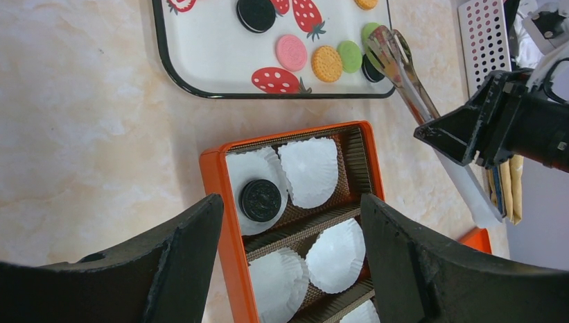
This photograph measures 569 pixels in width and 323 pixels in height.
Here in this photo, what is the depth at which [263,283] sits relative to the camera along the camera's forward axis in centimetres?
32.8

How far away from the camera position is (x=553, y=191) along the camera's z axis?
2.225 ft

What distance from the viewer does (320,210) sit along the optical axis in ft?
1.230

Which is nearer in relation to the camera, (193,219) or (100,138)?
(193,219)

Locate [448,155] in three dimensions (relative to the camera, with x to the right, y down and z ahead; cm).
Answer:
(18.9, -0.7, 34.0)

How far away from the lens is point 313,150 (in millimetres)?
377

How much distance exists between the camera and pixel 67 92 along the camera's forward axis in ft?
0.823

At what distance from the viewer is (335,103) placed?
0.415m

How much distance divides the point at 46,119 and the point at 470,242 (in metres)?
0.692

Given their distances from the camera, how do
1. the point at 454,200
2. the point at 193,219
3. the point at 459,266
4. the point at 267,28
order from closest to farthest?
the point at 459,266 → the point at 193,219 → the point at 267,28 → the point at 454,200

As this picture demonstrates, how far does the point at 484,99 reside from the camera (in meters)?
0.297

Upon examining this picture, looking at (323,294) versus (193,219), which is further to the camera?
(323,294)

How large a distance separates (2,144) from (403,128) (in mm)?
493

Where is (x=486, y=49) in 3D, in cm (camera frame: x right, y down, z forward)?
(40.6, -22.4, 58.6)

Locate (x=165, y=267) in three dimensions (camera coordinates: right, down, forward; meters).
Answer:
(-0.033, 0.030, 0.084)

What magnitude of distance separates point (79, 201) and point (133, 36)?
0.510ft

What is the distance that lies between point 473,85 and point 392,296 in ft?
2.177

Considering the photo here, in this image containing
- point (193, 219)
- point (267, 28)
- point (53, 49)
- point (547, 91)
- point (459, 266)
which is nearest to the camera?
point (459, 266)

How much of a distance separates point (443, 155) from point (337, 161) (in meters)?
0.128

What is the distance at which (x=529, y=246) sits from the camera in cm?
72.8

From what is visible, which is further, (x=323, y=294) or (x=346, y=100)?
(x=346, y=100)

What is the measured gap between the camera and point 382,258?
0.113m

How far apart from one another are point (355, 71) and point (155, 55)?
0.268m
